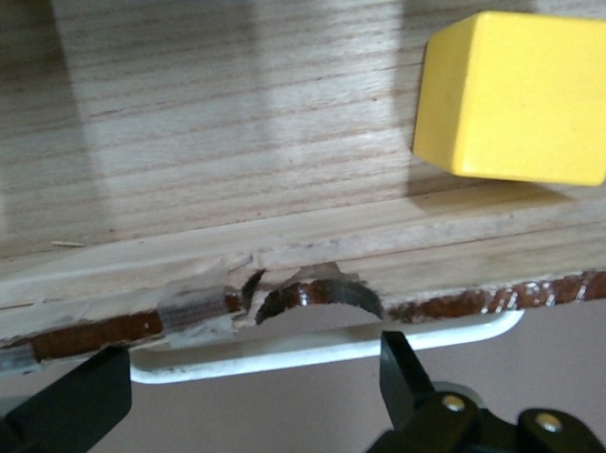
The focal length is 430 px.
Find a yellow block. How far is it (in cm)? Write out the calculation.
Pixel: (524, 91)
Edge pixels: (517, 179), (530, 15)
Size in pixels = sqrt((530 - 517)**2 + (179 - 15)**2) = 165 px
True size ~ 4.9 cm
Depth = focal length * true size / size in pixels = 430 * 4.9 / 165 = 12.8 cm
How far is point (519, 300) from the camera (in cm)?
12.2
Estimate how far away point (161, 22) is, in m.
0.174
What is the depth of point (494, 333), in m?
0.166
